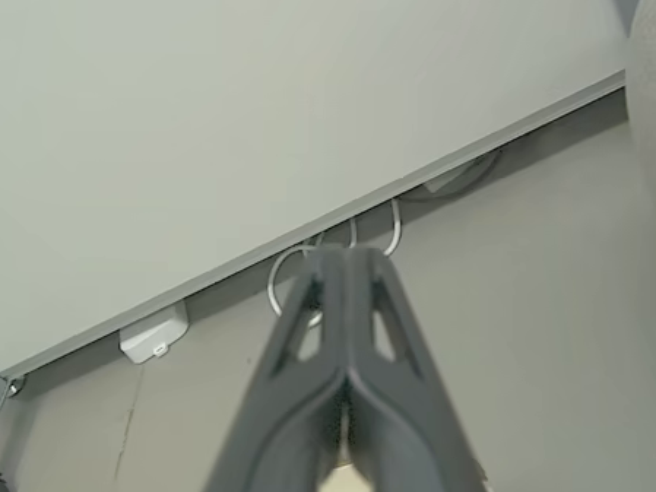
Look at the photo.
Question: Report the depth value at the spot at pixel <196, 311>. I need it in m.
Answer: approx. 1.005 meters

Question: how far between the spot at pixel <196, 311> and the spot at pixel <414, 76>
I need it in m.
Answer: approx. 0.461 meters

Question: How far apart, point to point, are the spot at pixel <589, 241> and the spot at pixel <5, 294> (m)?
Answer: approx. 0.706 meters

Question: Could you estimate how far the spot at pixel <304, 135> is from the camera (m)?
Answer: approx. 0.791 meters

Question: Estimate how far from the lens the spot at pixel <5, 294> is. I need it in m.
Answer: approx. 0.915 meters

